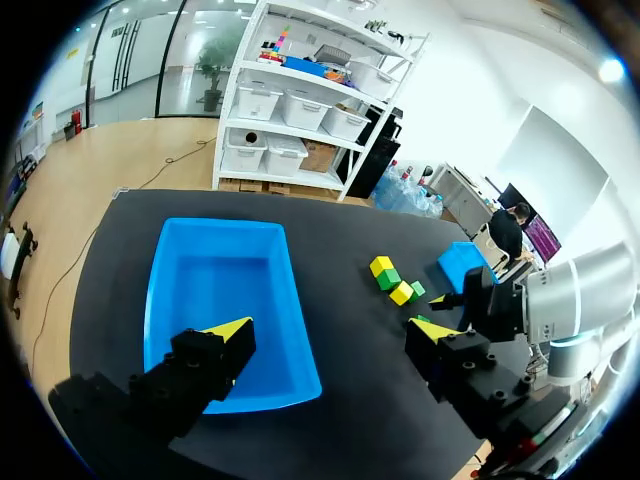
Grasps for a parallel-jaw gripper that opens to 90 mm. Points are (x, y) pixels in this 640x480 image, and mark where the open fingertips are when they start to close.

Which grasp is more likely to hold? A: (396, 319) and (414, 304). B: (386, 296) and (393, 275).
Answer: B

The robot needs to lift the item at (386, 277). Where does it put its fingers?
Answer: [[399, 306], [409, 282]]

